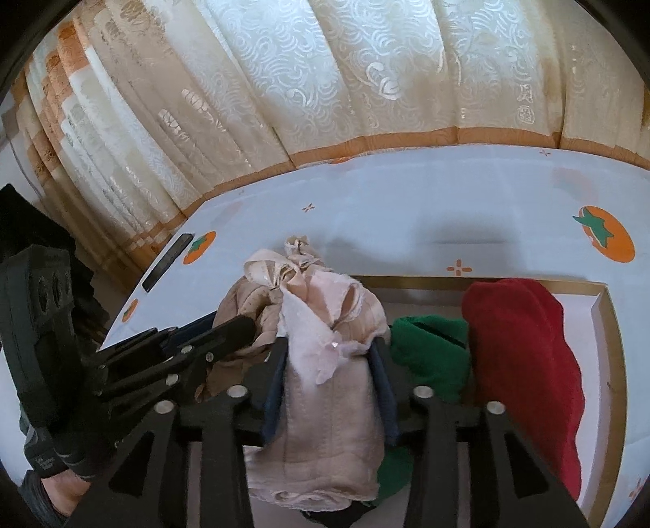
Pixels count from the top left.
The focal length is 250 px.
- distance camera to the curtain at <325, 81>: 30 centimeters
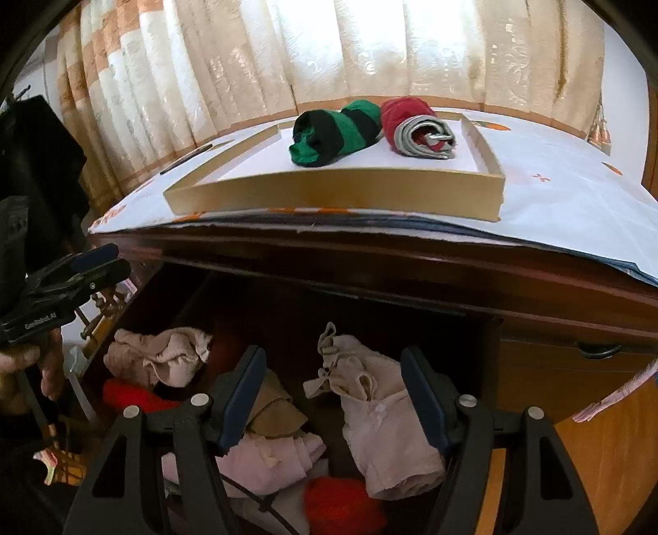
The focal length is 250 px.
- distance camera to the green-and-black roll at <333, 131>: 21 centimeters
